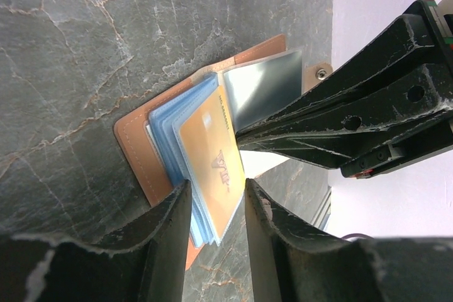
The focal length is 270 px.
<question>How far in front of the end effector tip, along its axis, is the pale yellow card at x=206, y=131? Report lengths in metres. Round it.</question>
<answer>Something like 0.03 metres.</answer>
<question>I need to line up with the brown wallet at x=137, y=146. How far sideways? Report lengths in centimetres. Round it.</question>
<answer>Should be 4 centimetres left.</answer>
